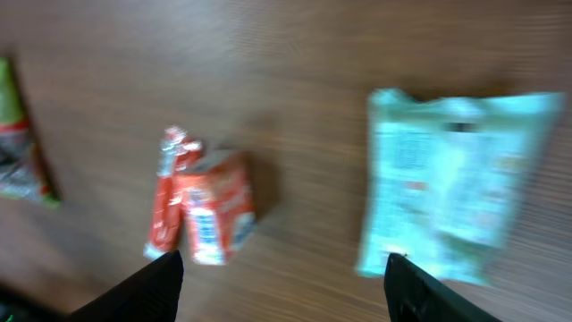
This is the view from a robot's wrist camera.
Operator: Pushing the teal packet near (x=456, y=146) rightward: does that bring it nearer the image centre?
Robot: No
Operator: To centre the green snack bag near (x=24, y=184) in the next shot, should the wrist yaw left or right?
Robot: Left
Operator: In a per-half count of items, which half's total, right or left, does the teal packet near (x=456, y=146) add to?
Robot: Right
